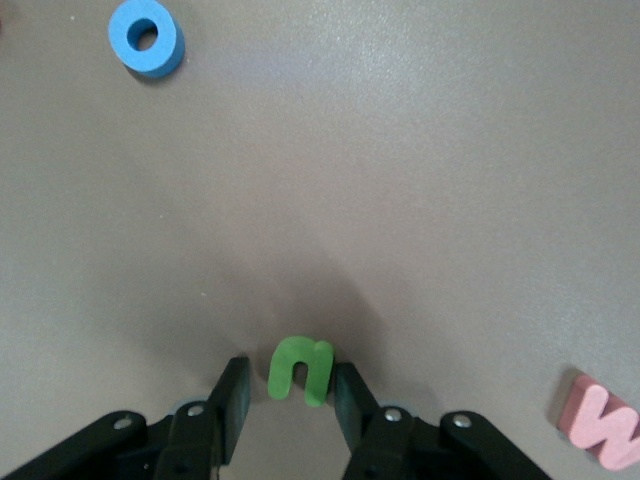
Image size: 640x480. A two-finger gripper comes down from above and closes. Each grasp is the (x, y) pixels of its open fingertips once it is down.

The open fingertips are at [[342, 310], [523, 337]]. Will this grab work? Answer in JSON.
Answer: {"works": false, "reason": "misses"}

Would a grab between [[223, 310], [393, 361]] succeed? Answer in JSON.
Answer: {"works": false, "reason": "slips"}

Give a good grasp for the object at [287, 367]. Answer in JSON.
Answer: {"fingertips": [[251, 375], [354, 357]]}

